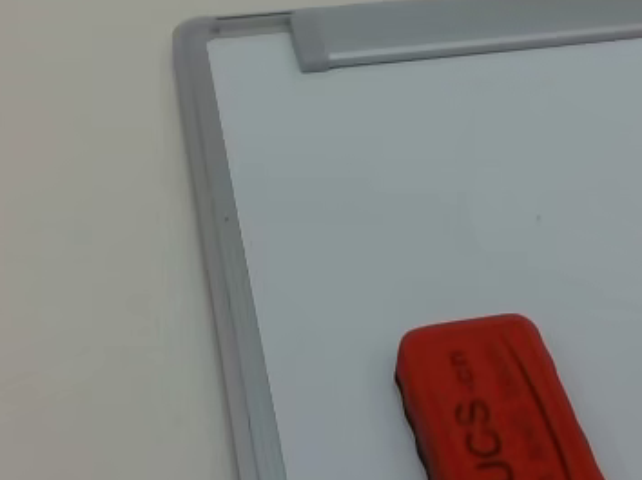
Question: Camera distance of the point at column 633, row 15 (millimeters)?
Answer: 605 millimetres

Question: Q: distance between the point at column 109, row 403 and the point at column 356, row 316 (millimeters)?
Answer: 109 millimetres

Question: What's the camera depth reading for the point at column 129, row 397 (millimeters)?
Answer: 436 millimetres

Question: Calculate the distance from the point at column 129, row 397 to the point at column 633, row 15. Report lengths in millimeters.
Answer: 349 millimetres

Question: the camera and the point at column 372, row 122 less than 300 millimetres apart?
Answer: no

